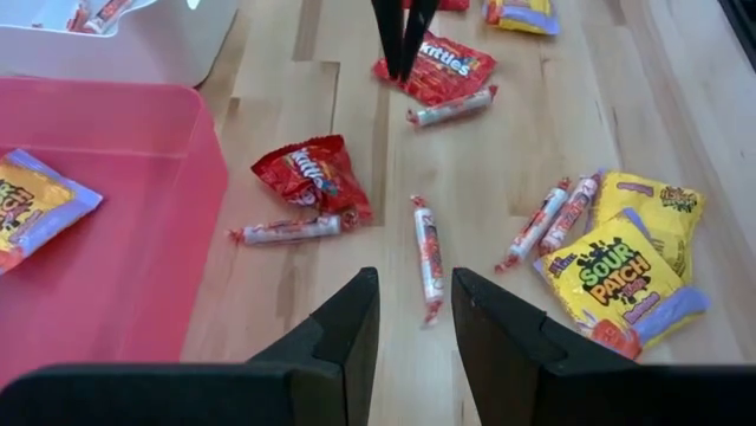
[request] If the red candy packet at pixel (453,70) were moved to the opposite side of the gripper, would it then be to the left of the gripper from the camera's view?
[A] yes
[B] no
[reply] A
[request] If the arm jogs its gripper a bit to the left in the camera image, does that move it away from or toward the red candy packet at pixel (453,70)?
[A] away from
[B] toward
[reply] A
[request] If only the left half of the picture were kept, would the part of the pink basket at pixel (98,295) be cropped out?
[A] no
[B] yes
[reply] A
